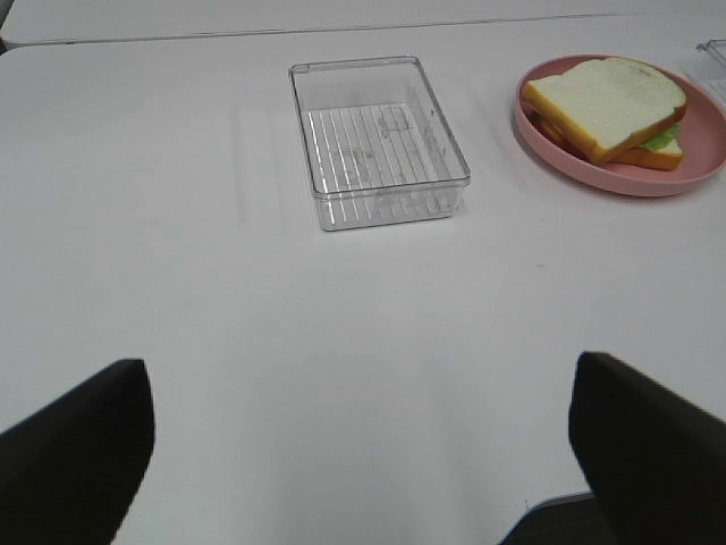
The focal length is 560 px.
Operator: I'd like to know the width of the sandwich at (610, 107).
Options: 14.1 cm | 30.0 cm
Robot: 14.1 cm
Operator: Tell me the distance from the viewpoint to the sandwich at (610, 107).
Options: 407.0 cm | 53.8 cm | 105.6 cm | 207.3 cm
Robot: 53.8 cm
Operator: Depth to the plate, please.
Options: 37.6 cm | 57.0 cm
Robot: 57.0 cm
